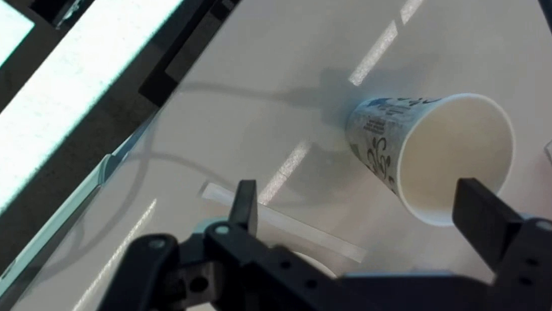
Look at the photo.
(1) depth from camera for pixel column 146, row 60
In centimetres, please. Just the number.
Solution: 104.4
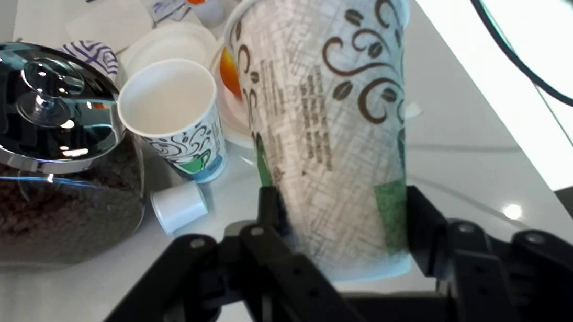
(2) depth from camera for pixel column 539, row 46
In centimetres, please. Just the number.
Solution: 147.3
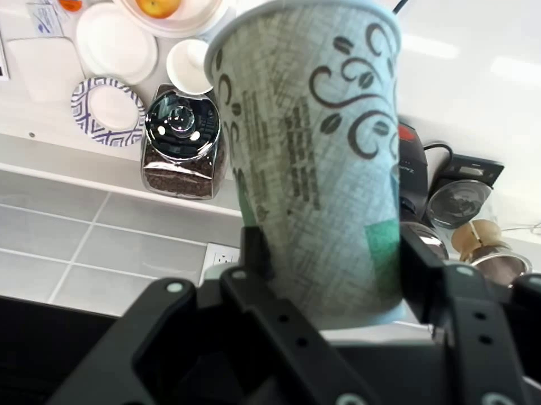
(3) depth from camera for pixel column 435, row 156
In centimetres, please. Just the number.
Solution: 89.1
